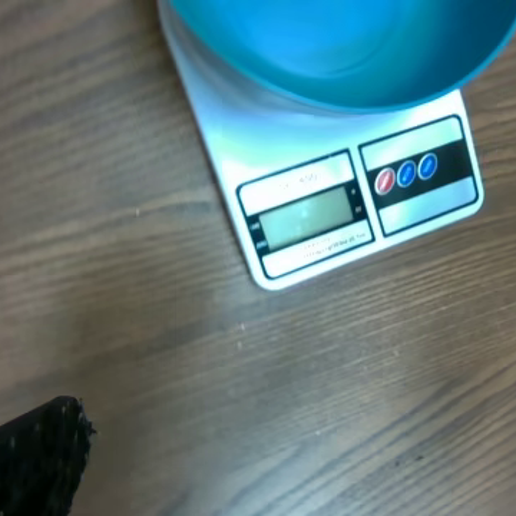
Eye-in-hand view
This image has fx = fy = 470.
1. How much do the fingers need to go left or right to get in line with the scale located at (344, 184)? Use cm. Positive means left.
-1.7
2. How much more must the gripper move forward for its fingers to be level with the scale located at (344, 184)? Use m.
0.186
